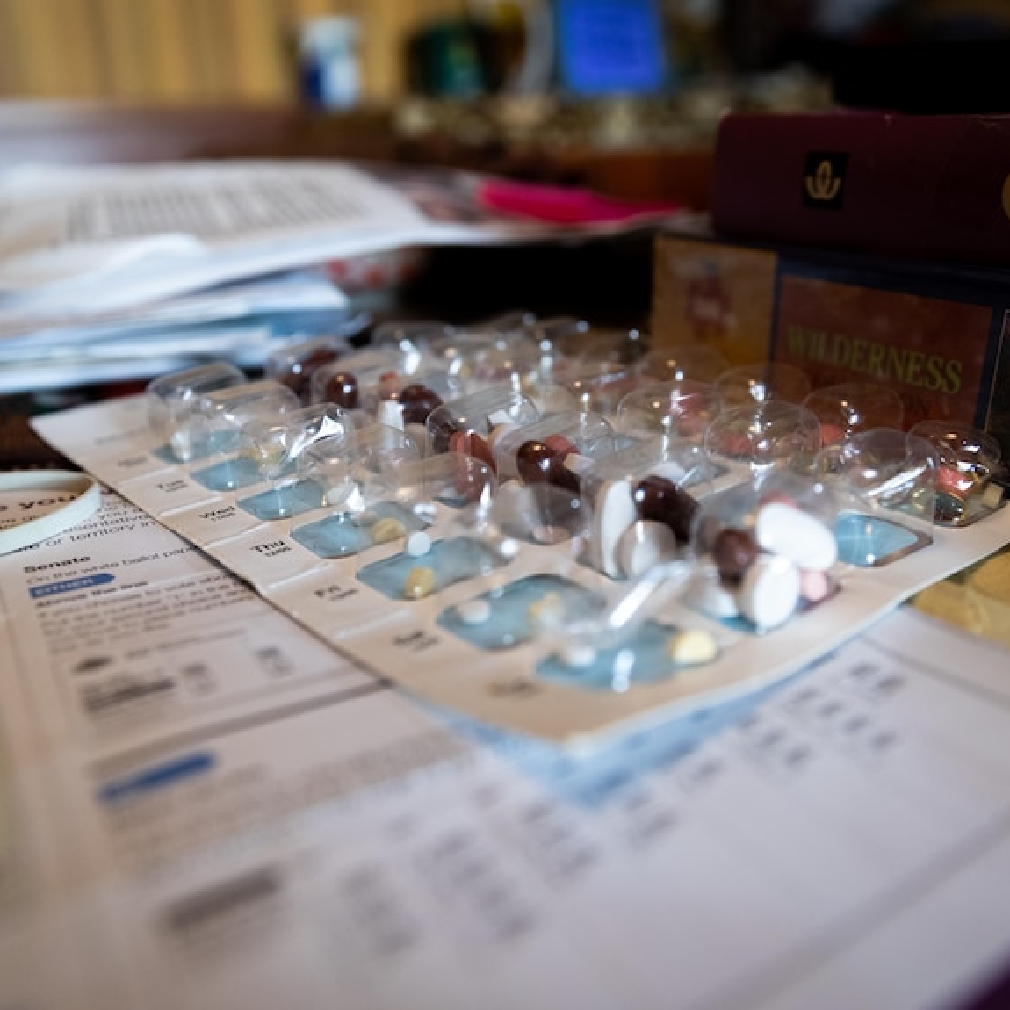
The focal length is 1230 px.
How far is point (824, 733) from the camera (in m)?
0.176
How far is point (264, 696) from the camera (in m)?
0.185
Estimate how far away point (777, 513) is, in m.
0.206
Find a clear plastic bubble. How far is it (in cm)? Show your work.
Position in the image: (882, 494)
Opposite edges: (882, 429), (882, 564)
Apparent size = 564 - 429 = 135 px
Real size: about 2.6 cm
Depth = focal length * real size / apparent size = 1230 * 2.6 / 135 = 23.7 cm
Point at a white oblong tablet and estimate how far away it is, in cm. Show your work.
Position in the image: (612, 524)
Opposite edges: (603, 573), (620, 478)
Apparent size = sqrt((620 - 603)^2 + (573 - 478)^2) = 97 px
Real size: about 1.7 cm
Depth = focal length * real size / apparent size = 1230 * 1.7 / 97 = 21.6 cm
